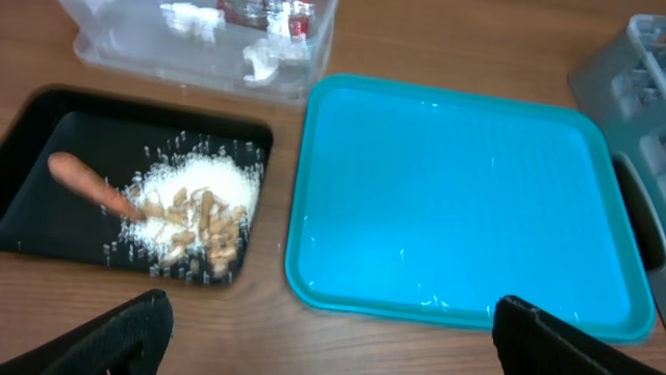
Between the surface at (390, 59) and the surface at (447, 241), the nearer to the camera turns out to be the surface at (447, 241).
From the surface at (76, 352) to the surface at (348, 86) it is 17.2 inches.
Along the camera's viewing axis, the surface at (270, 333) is 13.1 inches out.
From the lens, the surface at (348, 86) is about 18.1 inches away.
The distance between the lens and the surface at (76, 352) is 2.4 inches.
